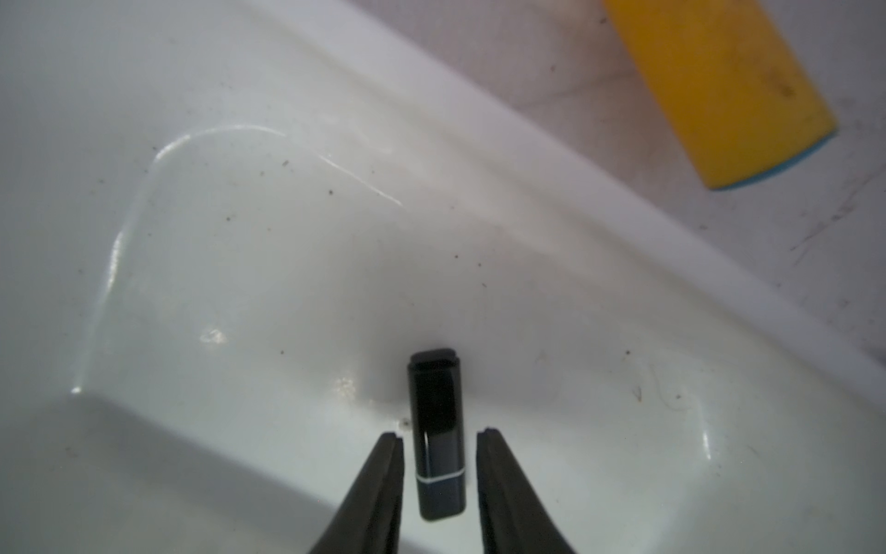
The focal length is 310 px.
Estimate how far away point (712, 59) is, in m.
0.072
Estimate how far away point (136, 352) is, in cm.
10.3
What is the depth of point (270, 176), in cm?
9.4
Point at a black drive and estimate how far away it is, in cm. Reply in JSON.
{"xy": [434, 398], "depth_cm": 10.1}
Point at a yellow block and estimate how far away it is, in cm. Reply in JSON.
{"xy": [714, 87], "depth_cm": 7.4}
